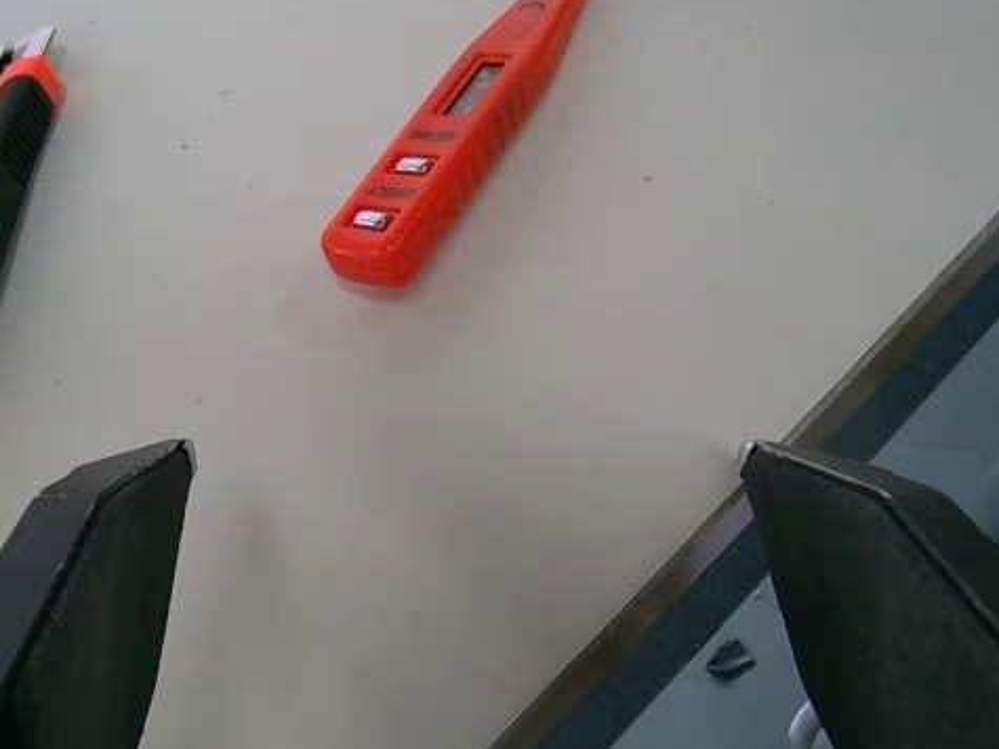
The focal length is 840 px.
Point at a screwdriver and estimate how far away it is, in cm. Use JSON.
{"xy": [415, 192], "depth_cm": 13.2}
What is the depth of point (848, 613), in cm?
7.8
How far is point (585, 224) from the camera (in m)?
0.132
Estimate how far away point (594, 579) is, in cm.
10.3
